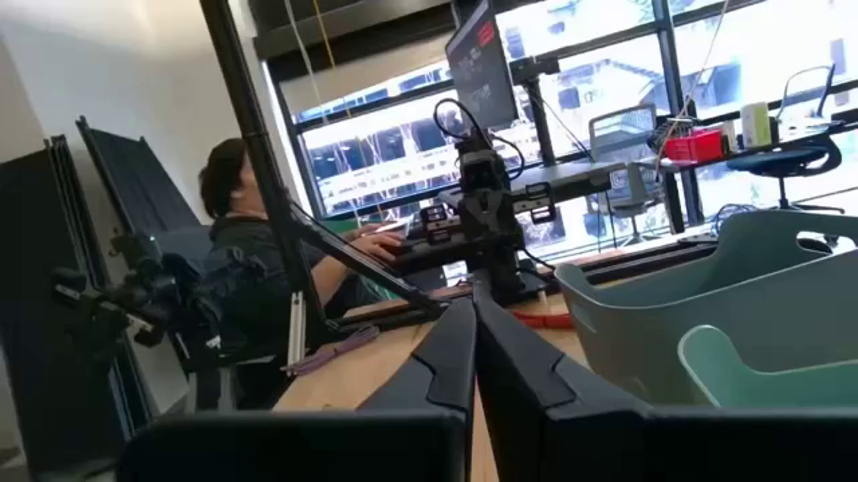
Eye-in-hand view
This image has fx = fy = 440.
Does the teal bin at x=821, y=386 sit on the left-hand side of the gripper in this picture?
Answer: No
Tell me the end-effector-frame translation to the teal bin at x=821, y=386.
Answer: 24.5cm to the right, 13.6cm down, 13.9cm forward
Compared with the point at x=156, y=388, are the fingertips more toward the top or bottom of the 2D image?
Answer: Top
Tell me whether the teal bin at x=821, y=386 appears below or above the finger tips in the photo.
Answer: Below
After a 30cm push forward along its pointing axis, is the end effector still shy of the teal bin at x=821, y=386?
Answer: No
